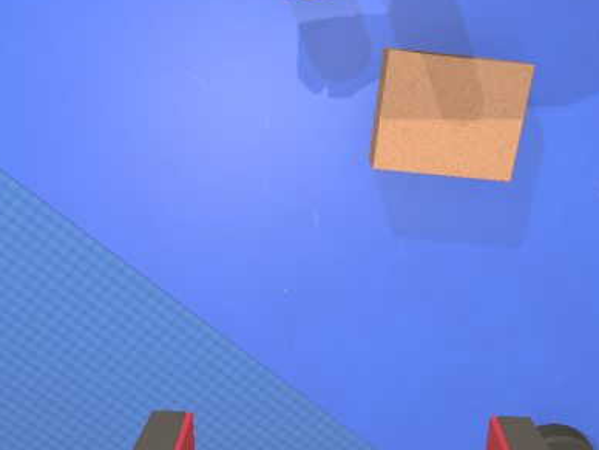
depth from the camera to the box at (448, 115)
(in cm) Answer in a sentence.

Looking through the camera, the box at (448, 115) is about 43.3 cm away.

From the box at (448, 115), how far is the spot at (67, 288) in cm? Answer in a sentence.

The spot at (67, 288) lies at a distance from the box at (448, 115) of about 116.3 cm.

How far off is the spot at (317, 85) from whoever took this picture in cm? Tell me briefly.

The camera depth at the spot at (317, 85) is 45.5 cm.

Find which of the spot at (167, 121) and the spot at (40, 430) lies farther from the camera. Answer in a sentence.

Of the spot at (167, 121) and the spot at (40, 430), the more distant from the viewpoint is the spot at (40, 430).

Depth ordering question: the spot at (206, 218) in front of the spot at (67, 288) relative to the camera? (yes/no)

Yes.

